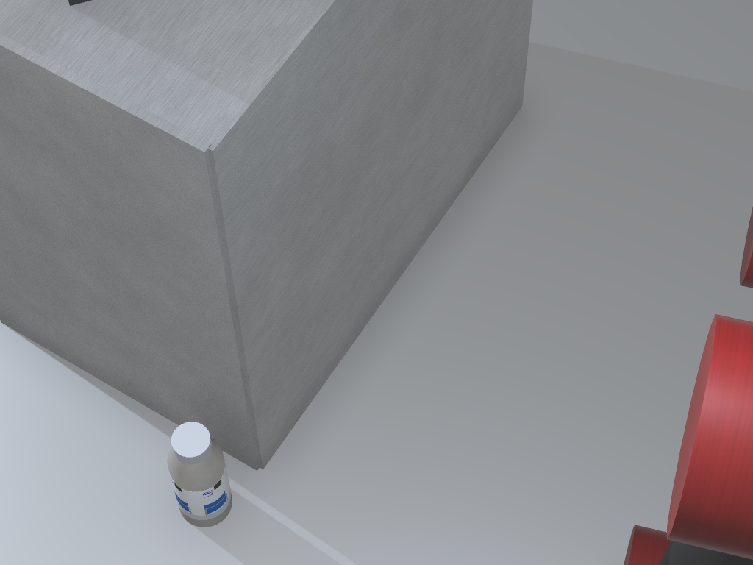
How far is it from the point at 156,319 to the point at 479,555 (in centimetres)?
33.0

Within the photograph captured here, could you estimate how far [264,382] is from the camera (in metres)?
1.353

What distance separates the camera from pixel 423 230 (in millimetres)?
1547

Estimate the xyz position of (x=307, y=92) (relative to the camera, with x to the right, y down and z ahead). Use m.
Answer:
(-0.045, -0.125, 1.151)

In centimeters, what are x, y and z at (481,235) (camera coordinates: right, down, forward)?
(9.4, -4.3, 157.2)

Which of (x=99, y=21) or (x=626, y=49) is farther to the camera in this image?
(x=626, y=49)

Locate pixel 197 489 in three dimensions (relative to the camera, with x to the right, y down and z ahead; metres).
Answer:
(-0.140, 0.161, 1.367)

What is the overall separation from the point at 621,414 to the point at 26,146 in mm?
565

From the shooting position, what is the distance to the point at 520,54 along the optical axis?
1557 mm

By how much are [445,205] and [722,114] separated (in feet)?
0.931

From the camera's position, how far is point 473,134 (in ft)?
5.068

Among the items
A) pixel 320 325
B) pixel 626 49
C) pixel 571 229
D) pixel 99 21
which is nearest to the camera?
pixel 99 21

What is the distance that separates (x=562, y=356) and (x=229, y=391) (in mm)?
317

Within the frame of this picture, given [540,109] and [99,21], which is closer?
[99,21]

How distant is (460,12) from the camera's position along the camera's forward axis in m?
1.352

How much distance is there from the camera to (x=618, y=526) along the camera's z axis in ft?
4.687

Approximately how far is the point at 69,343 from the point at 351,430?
0.812 ft

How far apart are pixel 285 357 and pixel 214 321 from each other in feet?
0.413

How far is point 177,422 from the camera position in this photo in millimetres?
1475

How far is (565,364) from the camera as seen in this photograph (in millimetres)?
1505

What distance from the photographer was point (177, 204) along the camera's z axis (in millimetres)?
1138

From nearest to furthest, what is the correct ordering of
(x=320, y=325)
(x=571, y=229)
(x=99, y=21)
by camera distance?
(x=99, y=21), (x=320, y=325), (x=571, y=229)
